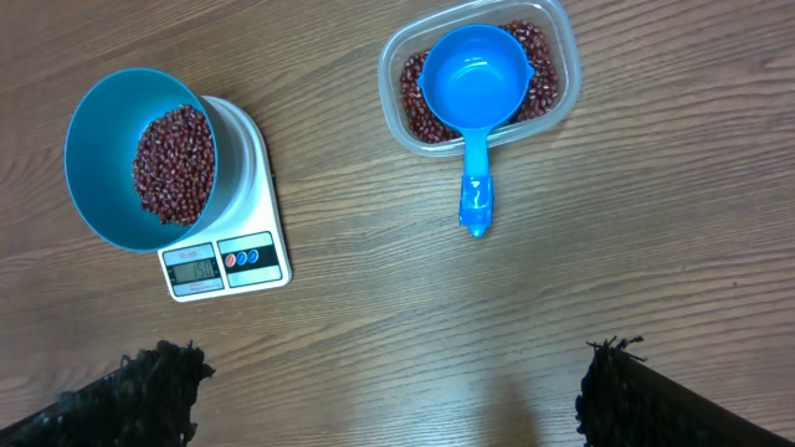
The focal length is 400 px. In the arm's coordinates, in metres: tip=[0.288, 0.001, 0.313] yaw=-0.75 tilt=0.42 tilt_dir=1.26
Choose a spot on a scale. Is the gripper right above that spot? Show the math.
Scale: at (242, 253)
Spot straight below the gripper: (454, 241)
Offset right in the picture ~ -0.228 m
Offset up in the picture ~ -0.019 m
Picture right, in the arm's axes = (cos(yaw), sin(yaw)) = (cos(-0.75), sin(-0.75)) = (0.732, -0.682)
Picture up, in the arm's axes = (-sin(yaw), cos(yaw)) = (0.682, 0.732)
Move = offset right * picture right + offset up * picture up = -0.228 * (0.732, -0.682) + (-0.019) * (0.682, 0.732) = (-0.180, 0.142) m
New position = tip + move = (0.288, 0.001) + (-0.180, 0.142) = (0.108, 0.143) m
Distance to move = sqrt((-0.180)**2 + 0.142**2) = 0.229 m
Lined up (within 0.02 m)? 0.229 >= 0.02, so no
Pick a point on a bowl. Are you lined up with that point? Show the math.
Bowl: at (99, 148)
Spot straight below the gripper: (454, 241)
Offset right in the picture ~ -0.354 m
Offset up in the picture ~ 0.091 m
Picture right, in the arm's axes = (cos(yaw), sin(yaw)) = (cos(-0.75), sin(-0.75)) = (0.732, -0.682)
Picture up, in the arm's axes = (-sin(yaw), cos(yaw)) = (0.682, 0.732)
Move = offset right * picture right + offset up * picture up = -0.354 * (0.732, -0.682) + 0.091 * (0.682, 0.732) = (-0.197, 0.308) m
New position = tip + move = (0.288, 0.001) + (-0.197, 0.308) = (0.091, 0.309) m
Distance to move = sqrt((-0.197)**2 + 0.308**2) = 0.366 m
Lined up (within 0.02 m)? 0.366 >= 0.02, so no
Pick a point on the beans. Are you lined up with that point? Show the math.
Beans: at (175, 164)
Spot straight below the gripper: (454, 241)
Offset right in the picture ~ -0.278 m
Offset up in the picture ~ 0.076 m
Picture right, in the arm's axes = (cos(yaw), sin(yaw)) = (cos(-0.75), sin(-0.75)) = (0.732, -0.682)
Picture up, in the arm's axes = (-sin(yaw), cos(yaw)) = (0.682, 0.732)
Move = offset right * picture right + offset up * picture up = -0.278 * (0.732, -0.682) + 0.076 * (0.682, 0.732) = (-0.152, 0.245) m
New position = tip + move = (0.288, 0.001) + (-0.152, 0.245) = (0.136, 0.246) m
Distance to move = sqrt((-0.152)**2 + 0.245**2) = 0.288 m
Lined up (within 0.02 m)? 0.288 >= 0.02, so no
